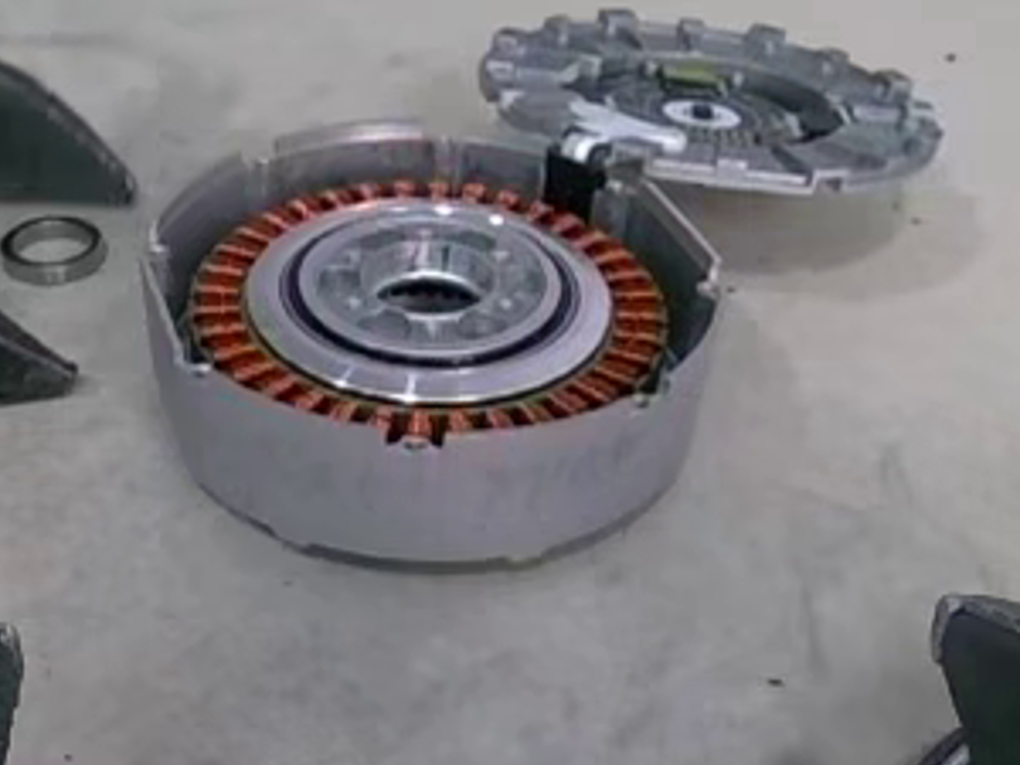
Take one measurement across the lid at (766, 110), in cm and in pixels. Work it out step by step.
Real size: about 8.9 cm
Opposite edges: (480, 77), (939, 130)
Size in pixels = sqrt((939 - 480)^2 + (130 - 77)^2) = 462 px
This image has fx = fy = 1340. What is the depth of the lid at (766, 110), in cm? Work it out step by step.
Depth = focal length * real size / size in pixels = 1340 * 8.9 / 462 = 25.8 cm
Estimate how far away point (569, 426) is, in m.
0.185
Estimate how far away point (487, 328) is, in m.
0.203
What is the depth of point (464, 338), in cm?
20.2
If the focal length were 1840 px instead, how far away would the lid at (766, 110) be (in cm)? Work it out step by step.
Depth = focal length * real size / size in pixels = 1840 * 8.9 / 462 = 35.4 cm
